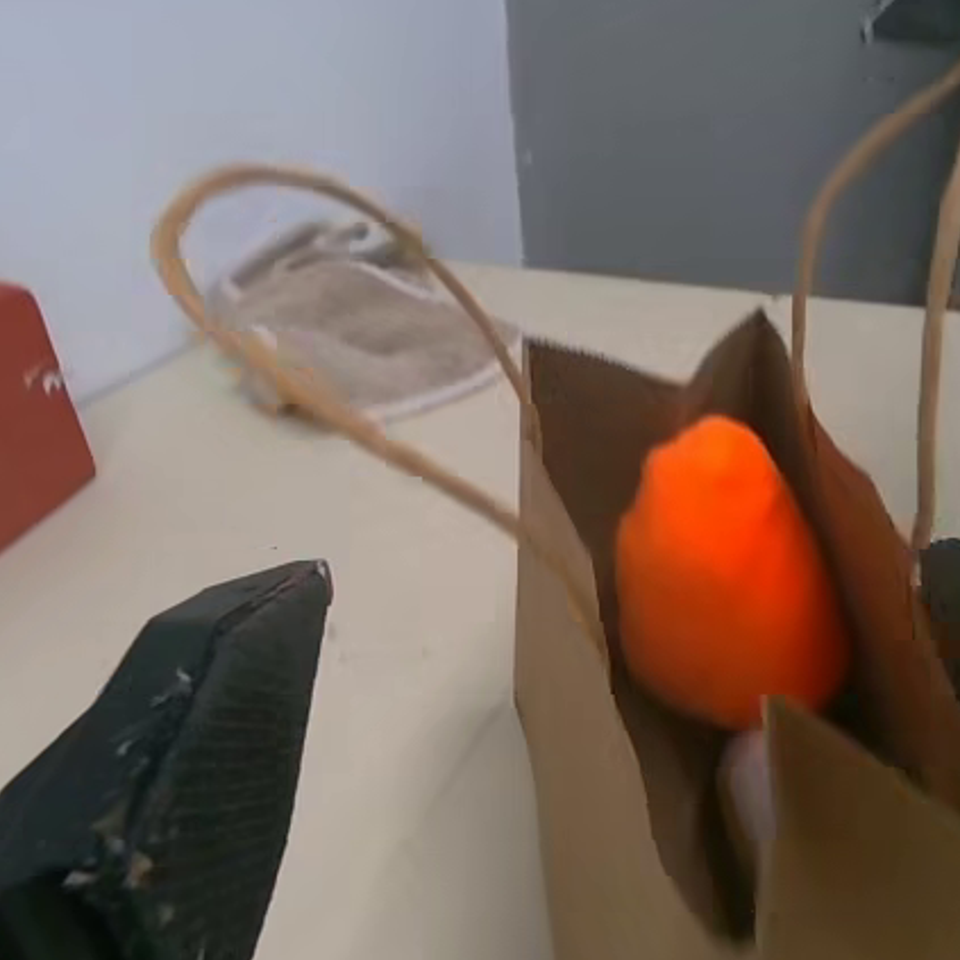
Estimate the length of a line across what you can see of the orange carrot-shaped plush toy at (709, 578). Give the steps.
Physical size: about 5.0 cm
Edge pixels: (619, 608), (817, 544)
Apparent size = sqrt((817 - 619)^2 + (608 - 544)^2) = 208 px
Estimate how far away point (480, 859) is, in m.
0.294
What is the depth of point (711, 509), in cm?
19.3
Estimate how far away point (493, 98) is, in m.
0.931
